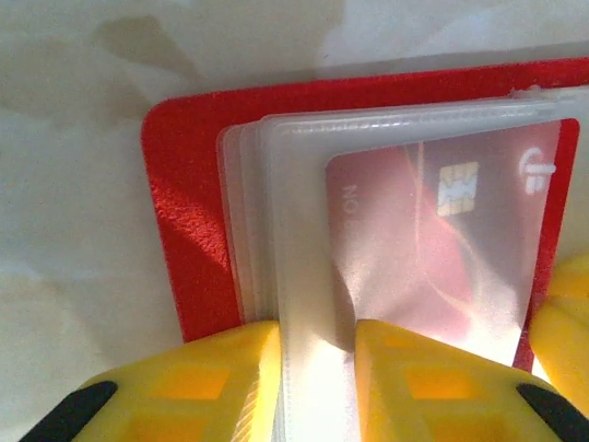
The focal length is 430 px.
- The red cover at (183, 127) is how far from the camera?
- 7.0 cm
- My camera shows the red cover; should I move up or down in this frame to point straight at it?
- up
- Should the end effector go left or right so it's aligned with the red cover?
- left
